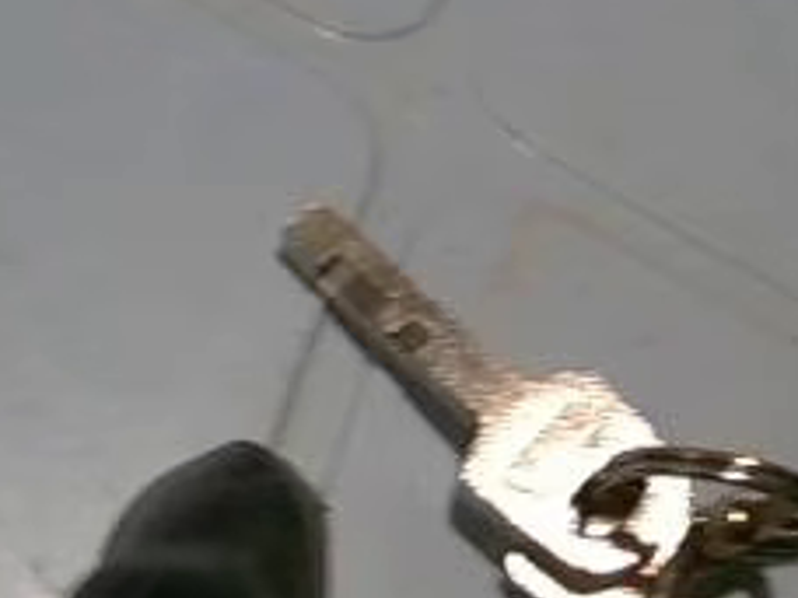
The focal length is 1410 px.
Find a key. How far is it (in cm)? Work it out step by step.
Location: (530, 431)
Edges: (301, 212), (650, 561)
Span in pixels = sqrt((650 - 301)^2 + (561 - 212)^2) = 494 px
True span ≈ 4.1 cm
Distance from the camera = focal length * true span / span in pixels = 1410 * 4.1 / 494 = 11.7 cm
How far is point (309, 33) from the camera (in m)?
0.127
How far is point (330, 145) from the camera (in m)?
0.122
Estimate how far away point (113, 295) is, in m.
0.109
